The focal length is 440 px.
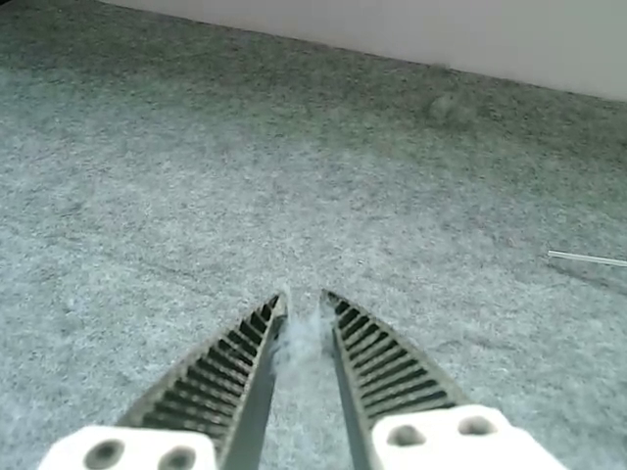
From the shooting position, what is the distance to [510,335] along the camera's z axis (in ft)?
0.742

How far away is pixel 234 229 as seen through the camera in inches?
10.43

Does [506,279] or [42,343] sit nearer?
[42,343]

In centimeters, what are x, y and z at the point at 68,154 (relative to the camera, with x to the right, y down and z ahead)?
(-16.9, -5.6, 30.4)

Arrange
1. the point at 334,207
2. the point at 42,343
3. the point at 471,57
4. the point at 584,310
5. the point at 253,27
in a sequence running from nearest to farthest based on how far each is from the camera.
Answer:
the point at 42,343 < the point at 584,310 < the point at 334,207 < the point at 471,57 < the point at 253,27

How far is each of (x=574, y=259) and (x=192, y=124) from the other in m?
0.275

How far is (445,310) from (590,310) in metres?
0.080

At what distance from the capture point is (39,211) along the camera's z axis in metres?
0.266

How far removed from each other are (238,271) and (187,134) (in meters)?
0.136

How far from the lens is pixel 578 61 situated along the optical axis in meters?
0.381

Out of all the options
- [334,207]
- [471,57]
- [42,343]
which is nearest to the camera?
[42,343]

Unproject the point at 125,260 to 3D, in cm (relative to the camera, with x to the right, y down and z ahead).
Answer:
(-10.4, 1.4, 24.5)

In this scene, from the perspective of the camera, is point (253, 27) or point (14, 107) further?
point (253, 27)

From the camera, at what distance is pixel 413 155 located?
12.74 inches

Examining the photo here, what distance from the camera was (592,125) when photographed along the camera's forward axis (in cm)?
36.1

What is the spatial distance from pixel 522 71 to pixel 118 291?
0.380 metres

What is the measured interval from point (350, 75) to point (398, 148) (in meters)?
0.109

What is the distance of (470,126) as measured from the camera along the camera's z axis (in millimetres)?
352

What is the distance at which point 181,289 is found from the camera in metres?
0.235

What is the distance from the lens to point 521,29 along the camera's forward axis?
0.379m

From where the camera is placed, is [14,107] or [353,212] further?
[14,107]

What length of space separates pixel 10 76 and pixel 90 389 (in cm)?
30.6

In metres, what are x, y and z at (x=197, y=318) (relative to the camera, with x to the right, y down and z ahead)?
(-0.059, 0.042, 0.223)
